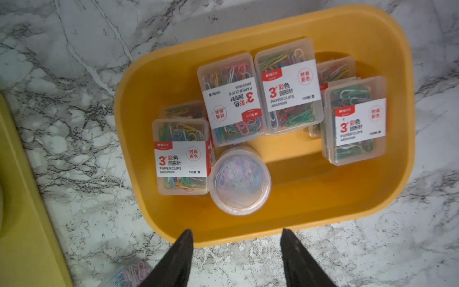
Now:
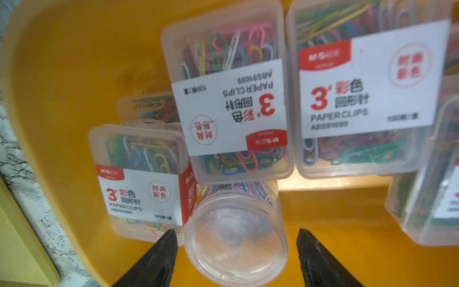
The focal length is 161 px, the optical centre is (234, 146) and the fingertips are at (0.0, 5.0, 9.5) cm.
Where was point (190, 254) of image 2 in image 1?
[213, 196]
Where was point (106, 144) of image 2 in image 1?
[158, 131]
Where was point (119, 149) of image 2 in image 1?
[167, 133]
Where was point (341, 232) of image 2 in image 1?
[306, 184]
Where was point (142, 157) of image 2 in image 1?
[182, 135]
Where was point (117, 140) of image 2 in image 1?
[165, 128]
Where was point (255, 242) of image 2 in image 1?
[251, 179]
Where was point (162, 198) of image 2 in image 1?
[195, 158]
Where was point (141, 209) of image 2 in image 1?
[181, 168]
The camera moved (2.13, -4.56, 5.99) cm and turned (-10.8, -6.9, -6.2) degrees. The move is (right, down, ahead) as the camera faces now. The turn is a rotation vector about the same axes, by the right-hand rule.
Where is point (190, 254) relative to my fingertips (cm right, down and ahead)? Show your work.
Same point in image 1: (213, 196)
Lens distortion: small
Corrected for the turn = (213, 196) rotated by (10.8, 6.9, 6.2) degrees = (230, 163)
Shift in y = 163 - 254 = -91 px
Pixels from centre = 163 - 146 = 17 px
Depth = (focal length * move down - pixels from centre * move ahead) / shift = (161 * (-4.56) - 17 * 5.99) / (-91) = (-734.16 - 101.83) / (-91) = -835.99 / (-91) = 9.2 cm
Right of the camera ≈ -2.5 cm
Down from the camera ≈ 5.8 cm
Offset = (right, down, depth) - fingertips = (-2.5, 5.8, 9.2) - (0.0, 5.0, 9.5) = (-2.5, 0.8, -0.3) cm
Would the fingertips close on that exact spot? maybe
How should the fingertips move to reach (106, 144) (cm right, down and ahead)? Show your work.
Same point in image 1: (158, 131)
Lens distortion: small
Corrected for the turn = (158, 131) rotated by (10.8, 6.9, 6.2) degrees = (182, 94)
Shift in x = 182 - 106 = 76 px
Pixels from centre = 182 - 234 = -52 px
Depth = (focal length * move right - pixels from centre * move ahead) / shift = (161 * 2.13 - (-52) * 5.99) / 76 = (342.93 - (-311.48)) / 76 = 654.41 / 76 = 8.6 cm
Right of the camera = (x - centre x) * depth / focal length = (106 - 234) * 8.6 / 161 = -6.8 cm
Down from the camera = (y - centre y) * depth / focal length = (144 - 146) * 8.6 / 161 = -0.1 cm
Offset = (right, down, depth) - fingertips = (-6.8, -0.1, 8.6) - (0.0, 5.0, 9.5) = (-6.8, -5.1, -0.9) cm
Would the fingertips close on that exact spot? no
